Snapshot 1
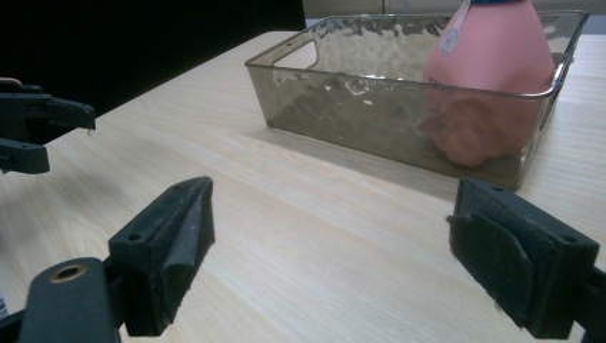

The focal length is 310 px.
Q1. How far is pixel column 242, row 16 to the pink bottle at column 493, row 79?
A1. 57.5 inches.

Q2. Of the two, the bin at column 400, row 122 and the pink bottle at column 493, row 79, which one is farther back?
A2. The bin.

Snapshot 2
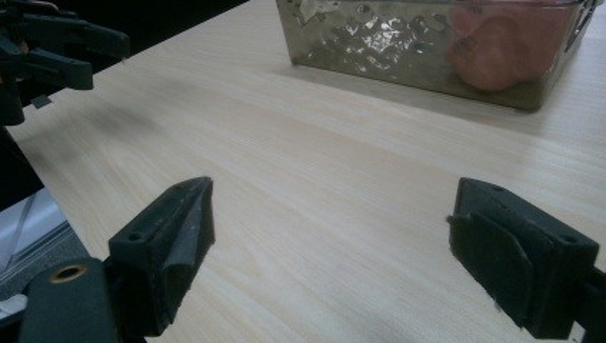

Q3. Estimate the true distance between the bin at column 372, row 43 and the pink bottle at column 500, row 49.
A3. 4.1 inches.

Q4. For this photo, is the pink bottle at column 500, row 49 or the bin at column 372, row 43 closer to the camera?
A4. The pink bottle.

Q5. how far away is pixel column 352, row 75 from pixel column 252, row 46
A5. 7.7 inches.

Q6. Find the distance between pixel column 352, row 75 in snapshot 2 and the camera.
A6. 12.8 inches.

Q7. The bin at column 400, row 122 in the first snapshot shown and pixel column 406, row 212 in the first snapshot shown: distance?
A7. 2.7 inches.

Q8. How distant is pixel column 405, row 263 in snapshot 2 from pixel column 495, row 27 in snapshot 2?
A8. 6.7 inches.

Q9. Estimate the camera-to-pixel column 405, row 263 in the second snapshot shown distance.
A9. 6.5 inches.

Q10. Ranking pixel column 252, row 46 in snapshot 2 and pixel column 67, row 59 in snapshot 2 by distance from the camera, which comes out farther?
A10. Pixel column 252, row 46 in snapshot 2.

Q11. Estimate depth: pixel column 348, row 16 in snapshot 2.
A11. 11.0 inches.

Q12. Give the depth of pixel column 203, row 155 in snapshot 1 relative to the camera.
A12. 13.7 inches.

